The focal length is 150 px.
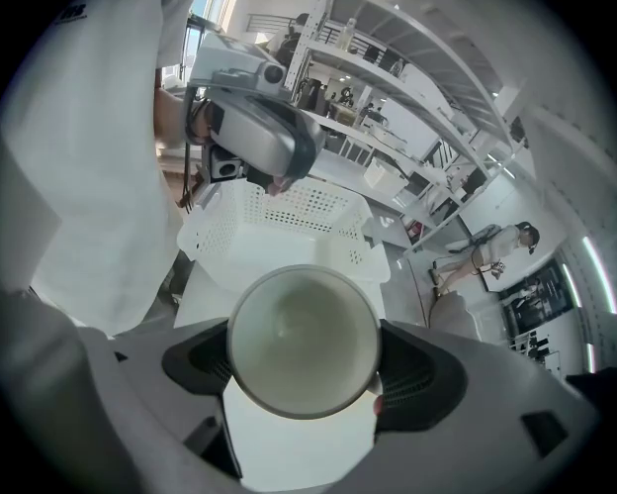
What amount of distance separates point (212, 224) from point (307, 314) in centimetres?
28.7

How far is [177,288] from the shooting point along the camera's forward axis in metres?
0.320

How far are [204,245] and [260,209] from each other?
0.217 meters

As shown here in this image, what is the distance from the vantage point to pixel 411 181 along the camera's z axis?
3575mm

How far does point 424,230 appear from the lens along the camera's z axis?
194.4 centimetres

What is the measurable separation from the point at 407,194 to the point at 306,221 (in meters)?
1.916

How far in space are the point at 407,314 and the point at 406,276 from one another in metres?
0.537

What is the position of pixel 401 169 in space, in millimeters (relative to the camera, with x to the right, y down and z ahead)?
(2551, -2106, 3411)

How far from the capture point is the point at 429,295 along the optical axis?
5.954ft

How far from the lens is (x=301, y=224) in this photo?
0.493 meters

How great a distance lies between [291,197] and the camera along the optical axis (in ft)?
1.339

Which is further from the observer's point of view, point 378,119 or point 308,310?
point 378,119

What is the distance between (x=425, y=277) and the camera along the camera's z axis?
1.988 meters

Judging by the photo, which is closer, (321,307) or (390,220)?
(321,307)

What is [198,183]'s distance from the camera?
1.425m

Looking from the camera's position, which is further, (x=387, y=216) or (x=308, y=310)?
(x=387, y=216)

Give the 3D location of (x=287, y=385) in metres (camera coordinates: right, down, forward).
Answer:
(-0.013, 0.084, 0.071)
